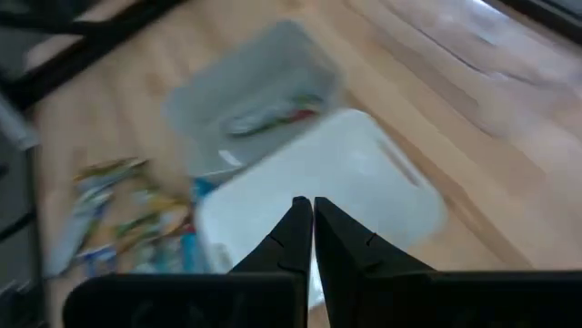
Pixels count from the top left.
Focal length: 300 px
camera distance pixel (98, 243) minus pixel (482, 95): 0.066 m.
depth at pixel (145, 177): 0.414 m.
pixel (430, 257) range from camera: 0.290 m.
